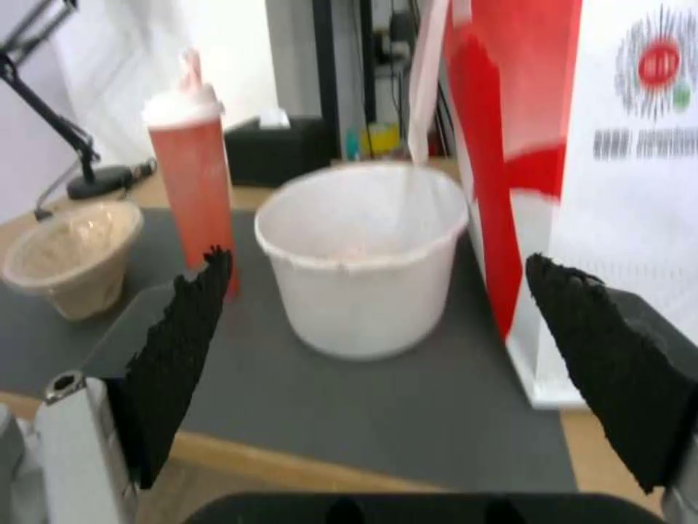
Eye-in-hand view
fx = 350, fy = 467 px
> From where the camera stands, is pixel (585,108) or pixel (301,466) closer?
pixel (585,108)
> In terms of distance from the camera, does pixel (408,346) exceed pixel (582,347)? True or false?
true
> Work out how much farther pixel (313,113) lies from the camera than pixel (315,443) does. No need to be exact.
0.80 meters
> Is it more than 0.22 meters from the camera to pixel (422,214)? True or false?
true
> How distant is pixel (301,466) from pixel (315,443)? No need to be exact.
0.02 meters
